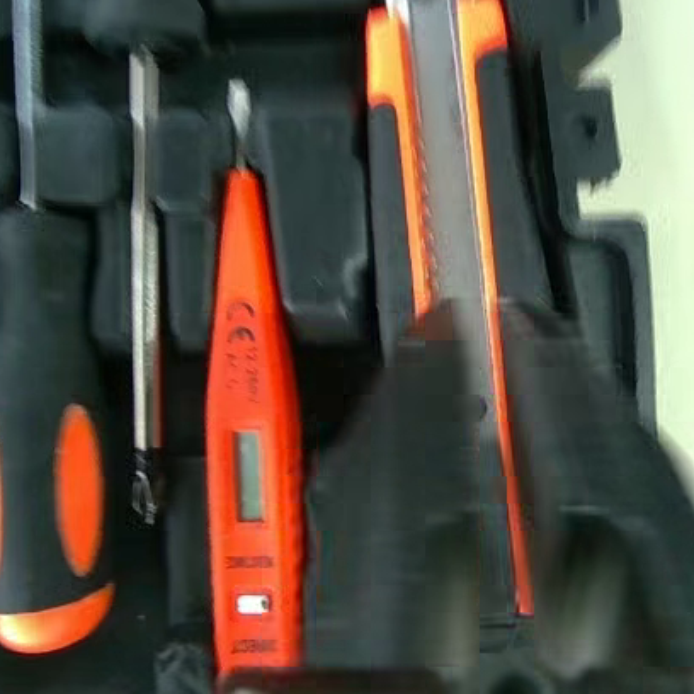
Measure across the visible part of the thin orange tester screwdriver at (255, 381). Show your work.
Real span ≈ 1.6 cm
Opposite edges: (208, 381), (296, 381)
Span in the image = 296 - 208 = 88 px
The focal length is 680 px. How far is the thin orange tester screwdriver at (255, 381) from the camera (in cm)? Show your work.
Distance from the camera = focal length · real span / span in the image = 680 · 1.6 / 88 = 12.4 cm
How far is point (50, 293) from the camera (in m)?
0.12
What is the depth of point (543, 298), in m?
0.11
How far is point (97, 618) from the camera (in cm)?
12.2
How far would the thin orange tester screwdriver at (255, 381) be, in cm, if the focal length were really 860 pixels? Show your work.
Distance from the camera = focal length · real span / span in the image = 860 · 1.6 / 88 = 15.6 cm
